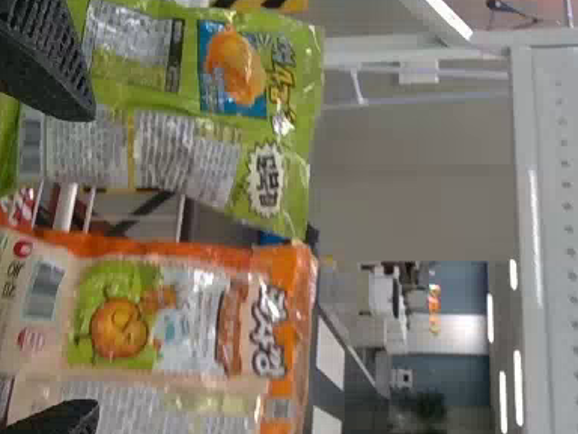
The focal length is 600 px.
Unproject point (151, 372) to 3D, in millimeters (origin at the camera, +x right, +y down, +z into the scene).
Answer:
(-80, 91, 346)

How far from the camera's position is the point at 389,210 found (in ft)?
6.388

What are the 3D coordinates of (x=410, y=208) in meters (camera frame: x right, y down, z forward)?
(0.395, -0.026, 1.921)

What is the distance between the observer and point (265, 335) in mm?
377

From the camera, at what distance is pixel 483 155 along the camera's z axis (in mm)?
1635

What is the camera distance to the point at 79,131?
15.68 inches

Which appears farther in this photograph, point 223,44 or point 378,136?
point 378,136

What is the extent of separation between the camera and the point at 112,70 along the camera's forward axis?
40.5cm

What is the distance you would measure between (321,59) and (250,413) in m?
0.271

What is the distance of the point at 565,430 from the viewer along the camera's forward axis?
0.336 metres

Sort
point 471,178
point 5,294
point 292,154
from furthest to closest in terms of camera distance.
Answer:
point 471,178
point 292,154
point 5,294

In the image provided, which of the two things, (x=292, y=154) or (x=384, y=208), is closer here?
(x=292, y=154)

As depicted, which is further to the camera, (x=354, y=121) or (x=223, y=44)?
(x=354, y=121)

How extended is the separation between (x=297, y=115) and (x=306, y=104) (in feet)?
0.048

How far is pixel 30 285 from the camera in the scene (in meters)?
0.340

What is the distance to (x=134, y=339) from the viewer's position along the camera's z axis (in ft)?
1.138

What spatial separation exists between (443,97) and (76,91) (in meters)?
1.602

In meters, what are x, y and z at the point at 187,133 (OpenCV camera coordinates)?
(-0.067, -0.055, 0.407)

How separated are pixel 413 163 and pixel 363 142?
0.161m

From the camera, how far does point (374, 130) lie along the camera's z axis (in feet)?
5.723

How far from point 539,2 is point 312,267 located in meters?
1.693

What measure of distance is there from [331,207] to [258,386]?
1.608 meters

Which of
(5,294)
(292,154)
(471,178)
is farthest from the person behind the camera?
(471,178)
